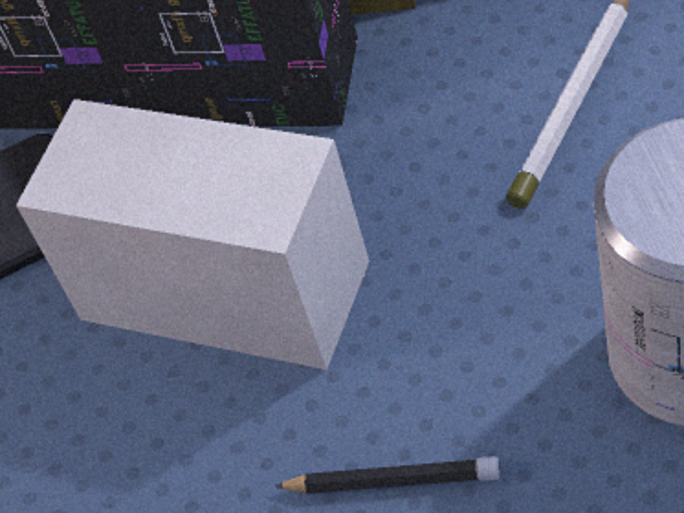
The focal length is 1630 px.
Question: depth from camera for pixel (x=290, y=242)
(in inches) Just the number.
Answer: 24.7

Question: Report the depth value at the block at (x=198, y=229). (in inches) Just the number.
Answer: 25.1

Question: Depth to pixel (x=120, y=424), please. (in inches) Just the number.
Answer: 27.3

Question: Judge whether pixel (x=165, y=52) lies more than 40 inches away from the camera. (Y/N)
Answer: N.

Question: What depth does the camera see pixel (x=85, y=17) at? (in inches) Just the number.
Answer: 28.7

